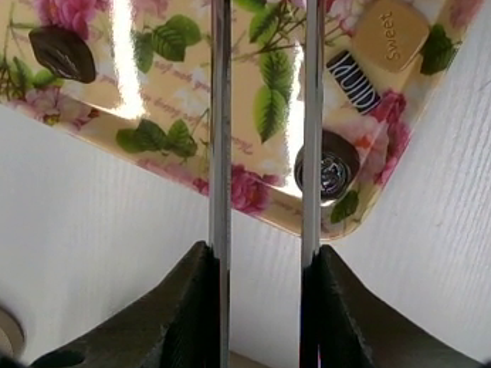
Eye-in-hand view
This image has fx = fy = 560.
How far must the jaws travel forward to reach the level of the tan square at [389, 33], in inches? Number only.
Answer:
3.9
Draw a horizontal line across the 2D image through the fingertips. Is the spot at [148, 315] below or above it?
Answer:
below
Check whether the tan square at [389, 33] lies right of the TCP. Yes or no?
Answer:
yes
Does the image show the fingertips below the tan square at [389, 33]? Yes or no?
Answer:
yes
